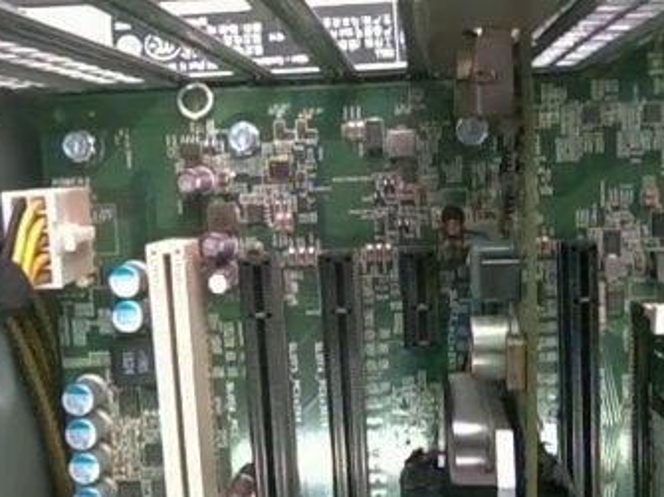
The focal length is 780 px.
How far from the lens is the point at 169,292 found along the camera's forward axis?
19.8cm

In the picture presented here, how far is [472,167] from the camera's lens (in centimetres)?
19.8

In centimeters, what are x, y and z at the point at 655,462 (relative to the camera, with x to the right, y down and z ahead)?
(8.3, 5.5, 19.1)

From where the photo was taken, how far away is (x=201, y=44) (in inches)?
5.81

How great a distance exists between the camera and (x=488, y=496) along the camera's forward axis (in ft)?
0.408

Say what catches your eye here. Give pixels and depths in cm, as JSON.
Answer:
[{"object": "motherboard", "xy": [357, 159], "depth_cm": 20.1}, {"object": "gpu", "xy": [486, 444], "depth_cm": 12.9}]

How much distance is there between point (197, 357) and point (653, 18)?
0.136m

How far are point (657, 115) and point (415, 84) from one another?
6.3cm

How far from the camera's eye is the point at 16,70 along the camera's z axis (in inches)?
6.51

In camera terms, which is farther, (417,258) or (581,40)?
(417,258)

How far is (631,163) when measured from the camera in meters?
0.193

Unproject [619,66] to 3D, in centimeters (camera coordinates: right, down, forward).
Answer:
(7.3, -4.7, 19.1)

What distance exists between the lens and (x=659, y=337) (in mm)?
182

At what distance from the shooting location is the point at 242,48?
0.659 feet

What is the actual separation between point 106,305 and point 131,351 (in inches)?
0.53

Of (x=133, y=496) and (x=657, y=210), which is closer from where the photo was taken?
(x=657, y=210)

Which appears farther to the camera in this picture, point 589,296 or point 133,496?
point 133,496

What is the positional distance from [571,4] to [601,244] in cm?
10.0
